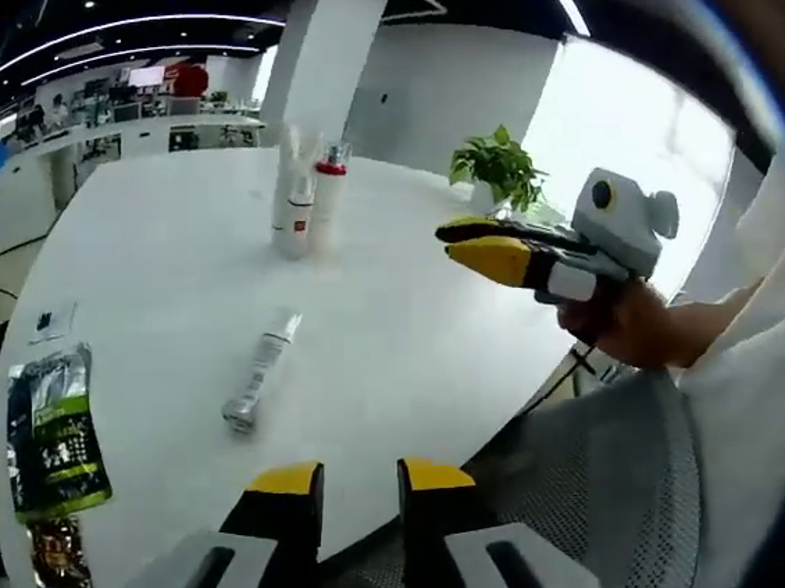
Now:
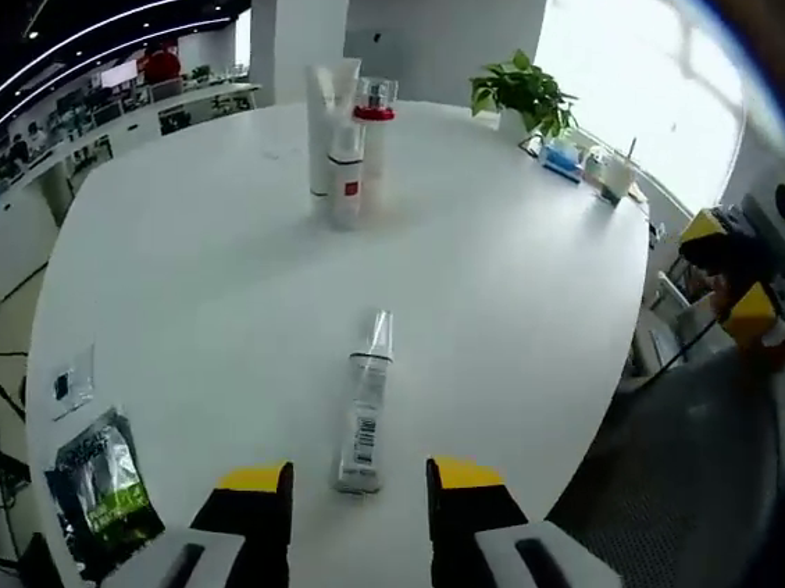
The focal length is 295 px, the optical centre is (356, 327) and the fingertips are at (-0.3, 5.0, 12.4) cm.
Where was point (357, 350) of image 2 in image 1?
[268, 332]
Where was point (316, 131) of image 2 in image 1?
[282, 177]
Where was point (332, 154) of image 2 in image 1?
[290, 197]
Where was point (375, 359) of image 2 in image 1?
[279, 339]
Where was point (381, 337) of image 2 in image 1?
[290, 327]
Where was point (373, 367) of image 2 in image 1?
[274, 344]
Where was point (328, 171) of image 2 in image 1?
[285, 210]
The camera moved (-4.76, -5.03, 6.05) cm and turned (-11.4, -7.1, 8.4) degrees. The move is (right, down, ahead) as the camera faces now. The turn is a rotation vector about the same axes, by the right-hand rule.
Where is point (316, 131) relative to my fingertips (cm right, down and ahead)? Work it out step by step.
Match in image 1: (282, 177)
Lens distortion: too large to triangulate
Depth by eye ≈ 23.6 cm
Right of the camera ≈ -3.9 cm
Down from the camera ≈ -19.0 cm
From the fingertips = (right, down, depth) - fingertips = (-3.9, -19.0, 23.6) - (-0.3, 5.0, 12.4) = (-3.6, -24.0, 11.2) cm
Between the fingers? no
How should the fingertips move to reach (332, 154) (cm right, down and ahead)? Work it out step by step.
Match in image 1: (290, 197)
Lens distortion: too large to triangulate
Depth by eye ≈ 24.5 cm
Right of the camera ≈ -2.3 cm
Down from the camera ≈ -16.5 cm
From the fingertips = (right, down, depth) - fingertips = (-2.3, -16.5, 24.5) - (-0.3, 5.0, 12.4) = (-2.0, -21.5, 12.1) cm
Between the fingers? no
